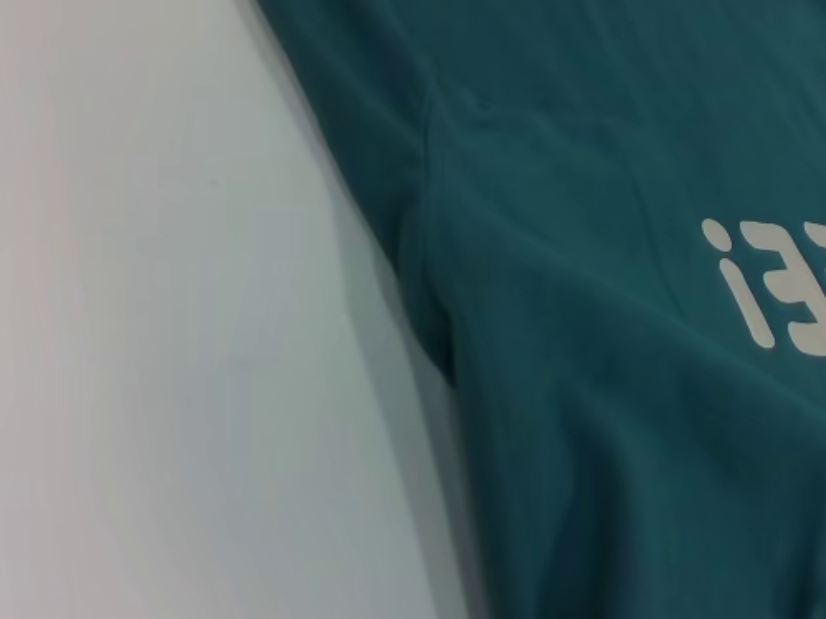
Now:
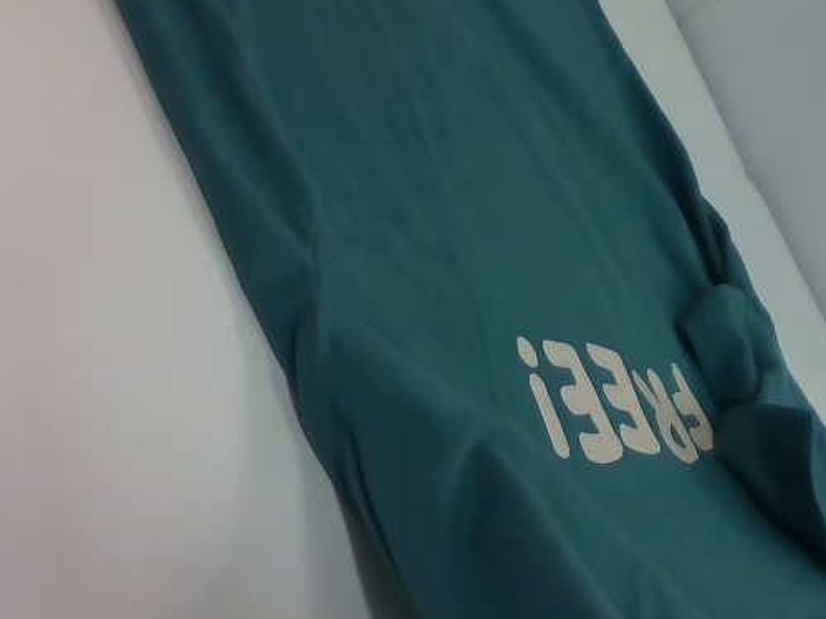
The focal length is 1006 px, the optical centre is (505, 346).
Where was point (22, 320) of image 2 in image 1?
[404, 592]
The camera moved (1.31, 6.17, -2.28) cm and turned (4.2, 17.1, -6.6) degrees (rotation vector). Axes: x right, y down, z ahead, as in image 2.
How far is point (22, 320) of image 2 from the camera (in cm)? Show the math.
Match in image 1: (404, 592)
Lens distortion: small
Without the rotation = (404, 592) rotated by (-4.2, -17.1, 6.6) degrees = (39, 663)
Disparity in y = 663 − 320 = 343 px
Pixels from centre = 663 − 346 = 317 px
Depth = (focal length × move down − pixels from centre × move ahead) ÷ disparity = (1006 × 6.17 − 317 × (-2.28)) ÷ 343 = (6207.02 − (-722.76)) ÷ 343 = 6929.78 ÷ 343 = 20.2 cm
